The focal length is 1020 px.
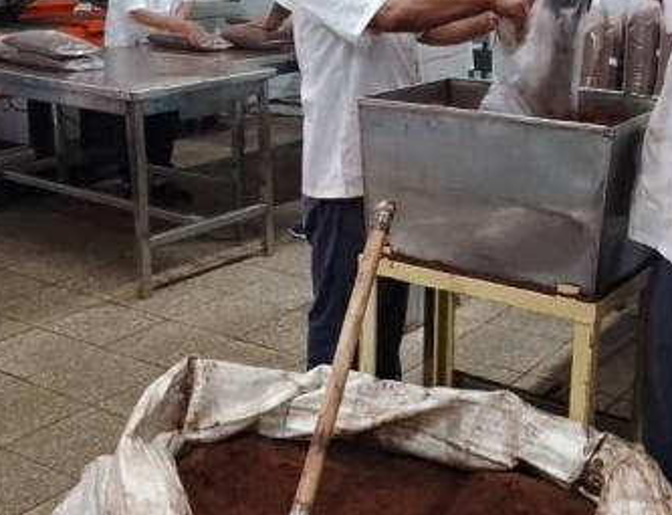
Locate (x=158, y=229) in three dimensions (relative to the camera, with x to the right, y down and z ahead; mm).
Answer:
(-812, -131, 4713)

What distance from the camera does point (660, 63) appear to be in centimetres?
294

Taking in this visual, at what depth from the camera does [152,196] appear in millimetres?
5017

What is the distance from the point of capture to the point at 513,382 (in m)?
3.11

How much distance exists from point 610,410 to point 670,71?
1462 mm

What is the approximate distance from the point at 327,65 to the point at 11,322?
1.66 metres

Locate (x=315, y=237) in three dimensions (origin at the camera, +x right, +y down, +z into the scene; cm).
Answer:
(-5, -5, 258)

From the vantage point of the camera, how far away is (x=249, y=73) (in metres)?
3.89

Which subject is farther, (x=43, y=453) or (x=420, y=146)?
(x=43, y=453)

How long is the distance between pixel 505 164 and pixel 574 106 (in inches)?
13.1

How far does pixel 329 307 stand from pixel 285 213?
233 cm

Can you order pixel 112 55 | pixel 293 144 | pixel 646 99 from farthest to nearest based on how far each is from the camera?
pixel 293 144
pixel 112 55
pixel 646 99

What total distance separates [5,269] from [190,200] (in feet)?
3.78

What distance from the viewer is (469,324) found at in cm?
359

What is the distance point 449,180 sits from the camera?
1.91 m

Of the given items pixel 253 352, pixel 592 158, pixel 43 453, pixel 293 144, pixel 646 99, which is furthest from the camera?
pixel 293 144

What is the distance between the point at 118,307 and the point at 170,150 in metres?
1.65

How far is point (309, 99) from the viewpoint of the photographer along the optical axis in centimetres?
251

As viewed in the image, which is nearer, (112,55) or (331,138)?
(331,138)

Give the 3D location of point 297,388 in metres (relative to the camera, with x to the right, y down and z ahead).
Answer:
(-0.07, 0.23, 1.79)

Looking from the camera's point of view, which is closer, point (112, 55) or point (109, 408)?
point (109, 408)

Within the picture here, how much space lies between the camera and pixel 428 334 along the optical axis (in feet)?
8.14

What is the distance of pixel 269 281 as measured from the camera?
3964 millimetres
